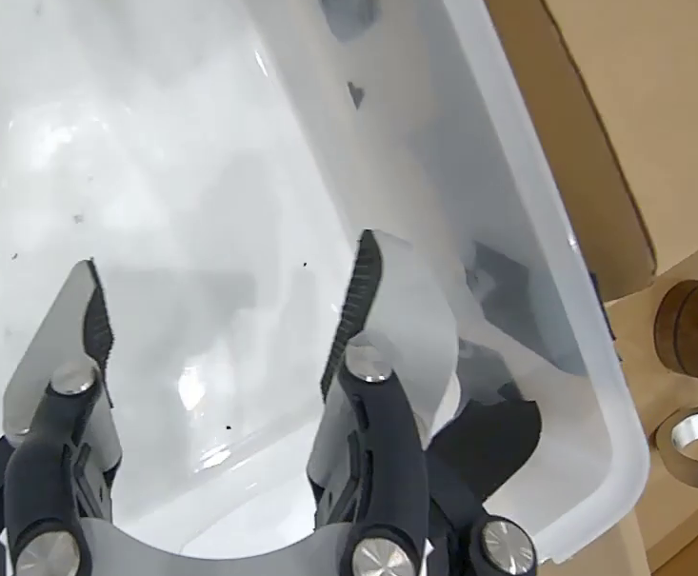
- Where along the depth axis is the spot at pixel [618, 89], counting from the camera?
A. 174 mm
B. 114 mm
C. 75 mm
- A. 174 mm
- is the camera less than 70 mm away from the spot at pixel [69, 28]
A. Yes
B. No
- B. No
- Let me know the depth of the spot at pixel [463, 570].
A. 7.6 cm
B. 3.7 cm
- A. 7.6 cm
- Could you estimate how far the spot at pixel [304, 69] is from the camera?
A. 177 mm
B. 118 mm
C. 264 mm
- A. 177 mm
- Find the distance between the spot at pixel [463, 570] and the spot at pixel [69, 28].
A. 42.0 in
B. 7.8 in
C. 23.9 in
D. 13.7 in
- B. 7.8 in
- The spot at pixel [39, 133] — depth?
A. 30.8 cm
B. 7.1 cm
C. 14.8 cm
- C. 14.8 cm
